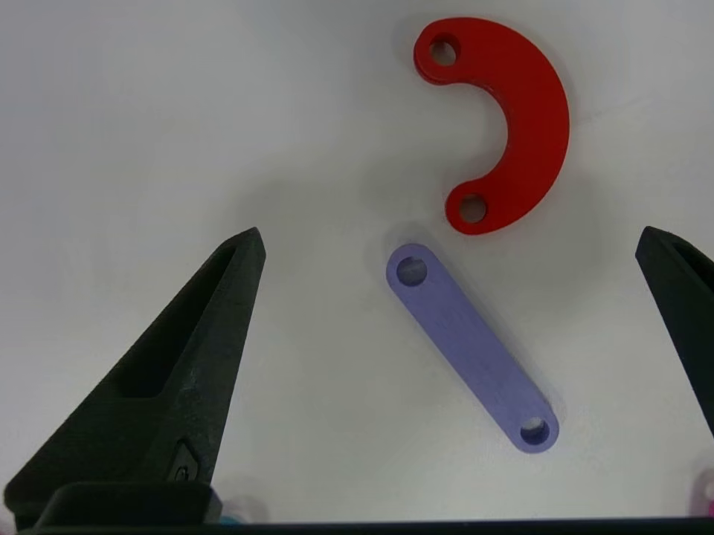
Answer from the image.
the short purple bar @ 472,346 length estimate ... 8.8cm.
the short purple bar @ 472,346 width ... 1.9cm.
